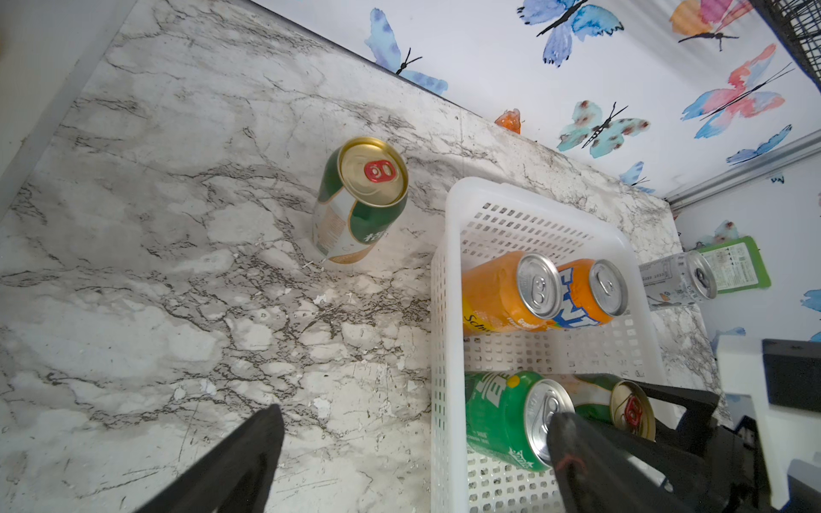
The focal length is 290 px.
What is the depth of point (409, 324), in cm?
30.8
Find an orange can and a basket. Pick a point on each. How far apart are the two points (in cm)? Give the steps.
Orange can: pixel (511, 293), depth ≈ 22.6 cm
Basket: pixel (500, 218), depth ≈ 29.9 cm
Offset in the image plane ≈ 6.6 cm
Depth offset = 29.9 - 22.6 = 7.3 cm
Total distance = √(offset in the image plane² + depth offset²) = √(6.6² + 7.3²) = 9.8 cm
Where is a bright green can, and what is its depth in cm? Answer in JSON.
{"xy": [511, 401], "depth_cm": 20.3}
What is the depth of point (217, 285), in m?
0.24
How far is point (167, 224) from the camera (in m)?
0.24
